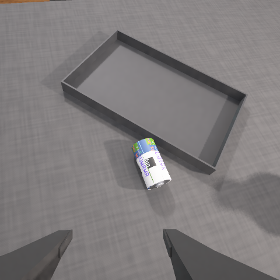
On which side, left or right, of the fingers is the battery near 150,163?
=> right
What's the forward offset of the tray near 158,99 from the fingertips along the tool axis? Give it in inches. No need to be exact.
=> 9 inches
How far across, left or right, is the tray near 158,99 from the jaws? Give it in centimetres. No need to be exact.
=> right by 5 centimetres
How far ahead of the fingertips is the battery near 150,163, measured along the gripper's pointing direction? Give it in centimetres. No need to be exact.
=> 14 centimetres
